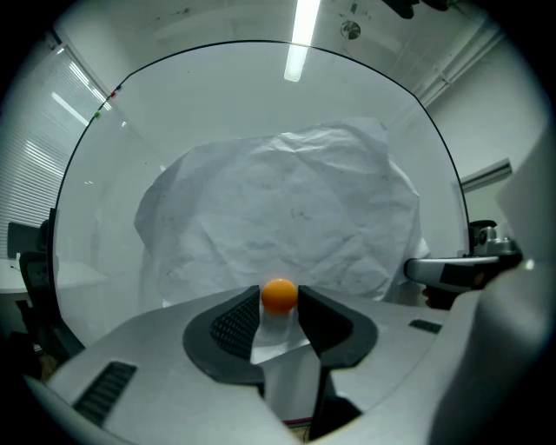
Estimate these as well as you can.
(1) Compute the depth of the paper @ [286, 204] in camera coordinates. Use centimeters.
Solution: About 11.4 centimeters.
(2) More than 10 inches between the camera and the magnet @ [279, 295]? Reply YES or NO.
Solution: NO
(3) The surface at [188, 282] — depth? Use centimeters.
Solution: Maybe 9.5 centimeters.
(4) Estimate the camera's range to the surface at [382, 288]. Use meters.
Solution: Maybe 0.105 meters.
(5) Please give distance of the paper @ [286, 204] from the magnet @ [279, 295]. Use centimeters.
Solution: Best guess: 7.9 centimeters.
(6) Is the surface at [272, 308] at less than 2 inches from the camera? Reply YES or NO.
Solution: NO
